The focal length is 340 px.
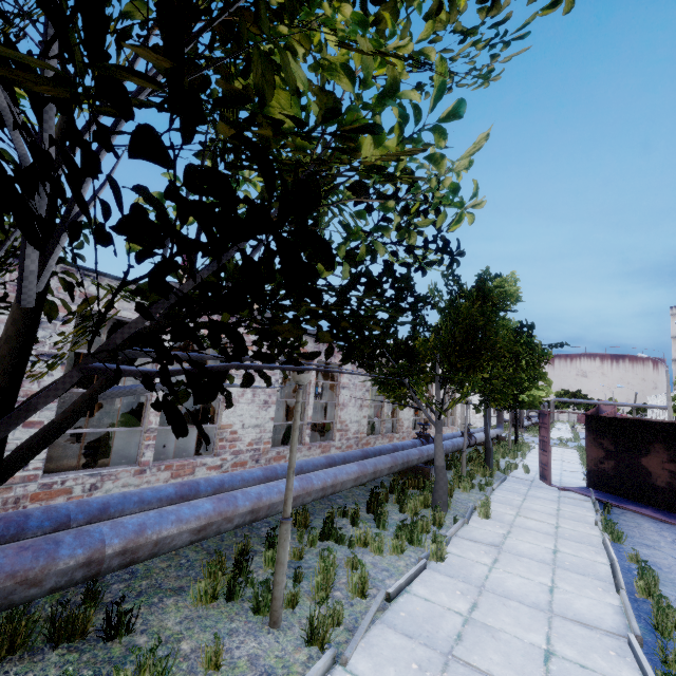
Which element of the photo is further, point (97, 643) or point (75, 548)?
point (97, 643)

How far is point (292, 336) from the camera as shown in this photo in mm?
1801

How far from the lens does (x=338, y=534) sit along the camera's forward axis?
7.49 m

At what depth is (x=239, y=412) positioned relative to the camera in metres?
9.66

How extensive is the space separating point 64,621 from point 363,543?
491 cm

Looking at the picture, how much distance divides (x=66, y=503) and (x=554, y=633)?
7075 mm

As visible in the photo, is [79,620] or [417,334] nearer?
[79,620]

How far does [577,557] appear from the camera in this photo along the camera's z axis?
24.4ft

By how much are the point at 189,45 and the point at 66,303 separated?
339 cm

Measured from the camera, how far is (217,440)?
912 cm

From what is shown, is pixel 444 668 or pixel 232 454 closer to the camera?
pixel 444 668

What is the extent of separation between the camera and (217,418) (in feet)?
30.2

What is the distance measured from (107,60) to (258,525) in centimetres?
817

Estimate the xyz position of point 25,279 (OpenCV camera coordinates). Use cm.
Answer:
(-197, -37, 214)

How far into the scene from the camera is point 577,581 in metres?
6.37

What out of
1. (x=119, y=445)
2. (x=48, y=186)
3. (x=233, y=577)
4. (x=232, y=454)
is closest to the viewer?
(x=48, y=186)

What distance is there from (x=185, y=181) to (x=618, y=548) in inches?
454

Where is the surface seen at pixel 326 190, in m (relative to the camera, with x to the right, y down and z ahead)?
(-0.09, -1.26, 2.89)

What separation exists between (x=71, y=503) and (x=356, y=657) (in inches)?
166

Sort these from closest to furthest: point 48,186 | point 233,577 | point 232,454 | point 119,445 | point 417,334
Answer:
point 48,186 → point 233,577 → point 119,445 → point 232,454 → point 417,334

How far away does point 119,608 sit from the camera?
4.15 metres

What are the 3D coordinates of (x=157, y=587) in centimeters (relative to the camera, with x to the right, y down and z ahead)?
(-269, 373, 505)

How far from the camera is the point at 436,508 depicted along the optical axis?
29.0ft
